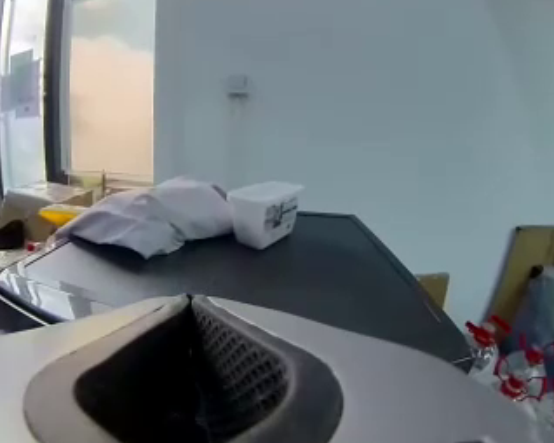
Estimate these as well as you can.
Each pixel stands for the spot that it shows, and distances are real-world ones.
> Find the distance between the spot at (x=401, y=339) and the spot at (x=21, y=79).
approximately 2.439 meters
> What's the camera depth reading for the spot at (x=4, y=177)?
approximately 1.416 meters
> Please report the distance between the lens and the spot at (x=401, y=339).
approximately 0.280 meters
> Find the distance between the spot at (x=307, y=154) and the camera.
approximately 1.060 meters
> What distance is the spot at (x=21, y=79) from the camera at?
approximately 1.145 meters
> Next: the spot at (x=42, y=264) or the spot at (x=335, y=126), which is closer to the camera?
the spot at (x=42, y=264)
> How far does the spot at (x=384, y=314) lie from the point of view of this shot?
approximately 0.321 meters
